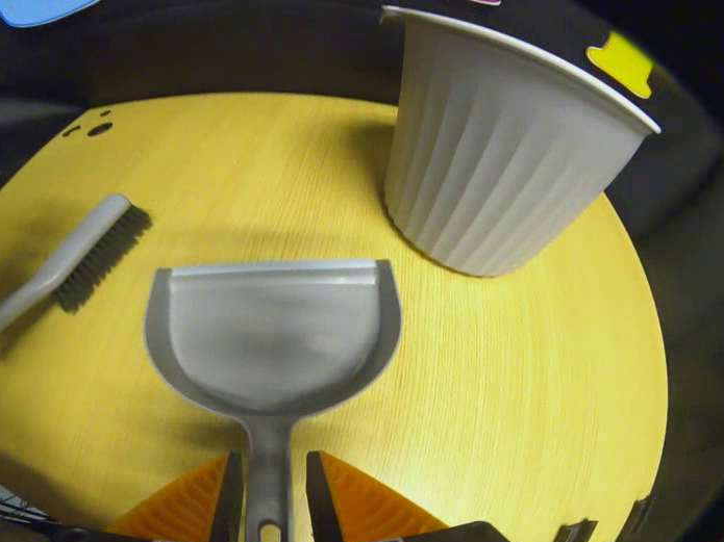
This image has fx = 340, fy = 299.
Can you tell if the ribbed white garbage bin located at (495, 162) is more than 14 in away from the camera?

no

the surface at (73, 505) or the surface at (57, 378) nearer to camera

The surface at (73, 505) is closest.

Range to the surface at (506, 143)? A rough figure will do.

Roughly 7 in from the viewpoint.

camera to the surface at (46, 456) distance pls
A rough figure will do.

The camera is 5 in from the surface at (46, 456).

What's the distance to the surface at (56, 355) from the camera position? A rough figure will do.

About 8 in.

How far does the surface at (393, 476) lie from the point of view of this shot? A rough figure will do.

Roughly 8 in from the viewpoint.

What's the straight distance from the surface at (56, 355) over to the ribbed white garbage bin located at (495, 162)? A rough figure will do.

I get 15 in.

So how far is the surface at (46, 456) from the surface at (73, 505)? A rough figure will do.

Roughly 2 in.

